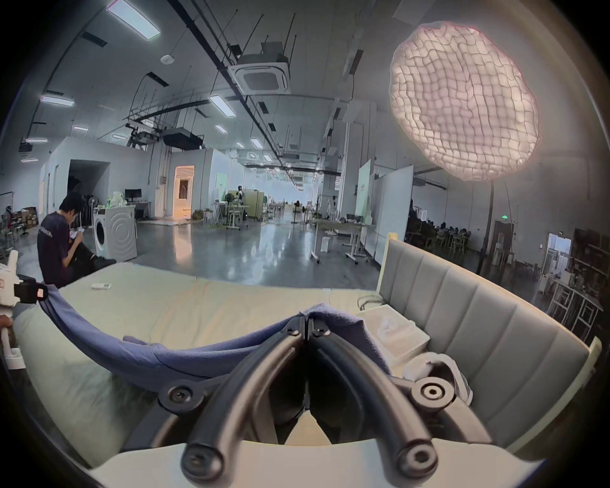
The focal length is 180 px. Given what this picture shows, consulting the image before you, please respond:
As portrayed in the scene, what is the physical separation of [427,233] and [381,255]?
151.7 centimetres

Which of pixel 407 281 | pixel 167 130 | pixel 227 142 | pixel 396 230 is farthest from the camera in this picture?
pixel 227 142

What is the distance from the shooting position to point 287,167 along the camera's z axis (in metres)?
6.830

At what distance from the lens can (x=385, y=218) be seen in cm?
326.2

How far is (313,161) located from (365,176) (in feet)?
12.879

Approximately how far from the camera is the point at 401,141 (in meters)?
5.615

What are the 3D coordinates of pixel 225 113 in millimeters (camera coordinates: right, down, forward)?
(-2239, -3676, 3893)

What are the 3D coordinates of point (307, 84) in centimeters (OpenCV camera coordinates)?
(6.7, -493.0, 415.5)

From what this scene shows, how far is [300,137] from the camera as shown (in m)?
6.911

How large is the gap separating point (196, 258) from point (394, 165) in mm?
6754

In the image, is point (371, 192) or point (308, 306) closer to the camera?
point (308, 306)

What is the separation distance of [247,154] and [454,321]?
27.306ft

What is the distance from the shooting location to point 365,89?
4038 mm

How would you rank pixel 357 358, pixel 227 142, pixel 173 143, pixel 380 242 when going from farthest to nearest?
pixel 227 142 → pixel 173 143 → pixel 380 242 → pixel 357 358

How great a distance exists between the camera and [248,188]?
23.050ft

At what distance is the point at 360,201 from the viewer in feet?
13.799

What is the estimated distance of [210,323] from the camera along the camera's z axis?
626 mm

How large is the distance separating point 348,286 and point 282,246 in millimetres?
2186

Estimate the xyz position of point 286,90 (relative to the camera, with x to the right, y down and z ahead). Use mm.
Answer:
(-376, -3080, 2758)

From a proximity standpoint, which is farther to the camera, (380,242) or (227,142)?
(227,142)

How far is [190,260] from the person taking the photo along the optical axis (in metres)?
2.631

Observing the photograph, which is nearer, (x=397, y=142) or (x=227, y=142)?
(x=397, y=142)

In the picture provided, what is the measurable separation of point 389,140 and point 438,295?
22.982 ft
